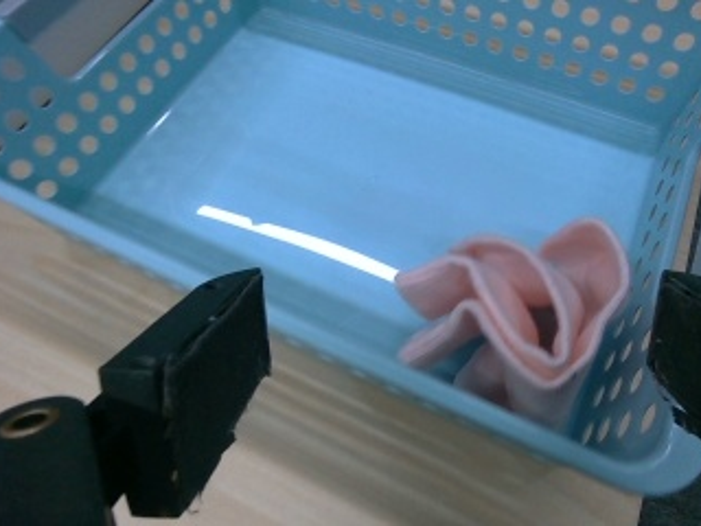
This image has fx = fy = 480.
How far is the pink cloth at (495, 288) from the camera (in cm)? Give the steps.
Real span: about 6.5 cm
Edges: (433, 261), (601, 336)
Span in pixels = sqrt((601 - 433)^2 + (336 - 261)^2) = 184 px
Depth = focal length * real span / span in pixels = 480 * 6.5 / 184 = 17.0 cm
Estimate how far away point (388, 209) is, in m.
0.24
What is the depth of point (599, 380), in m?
0.19
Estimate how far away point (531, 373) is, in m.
0.16
